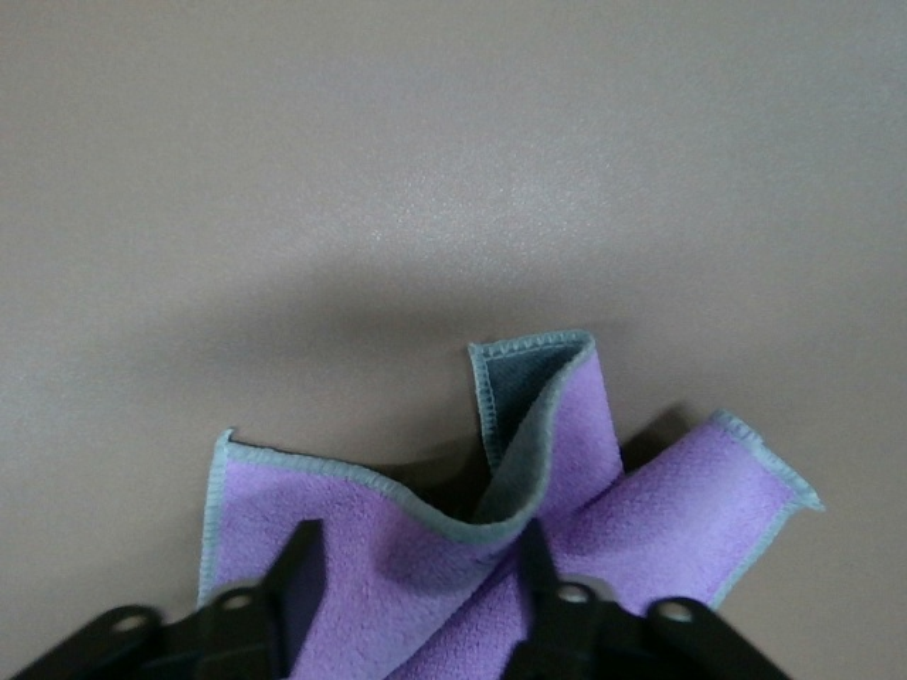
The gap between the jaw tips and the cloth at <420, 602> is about 1.0 in.
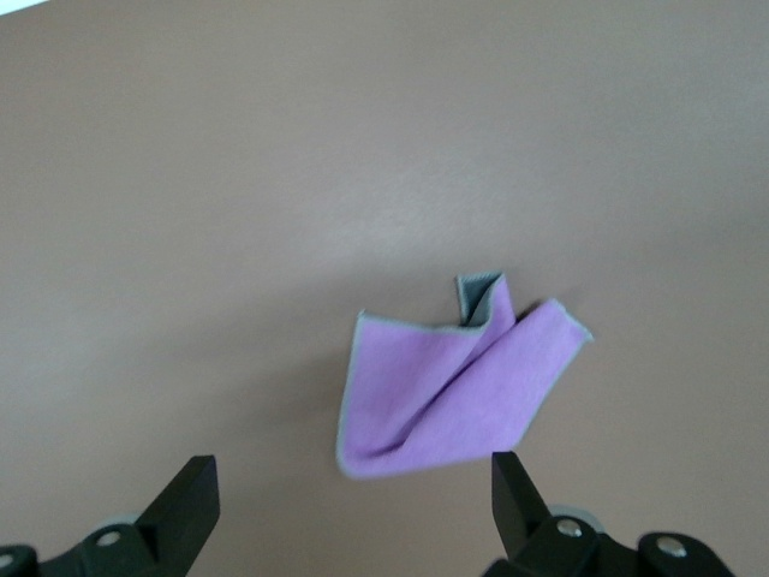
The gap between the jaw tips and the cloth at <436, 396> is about 10.5 in.
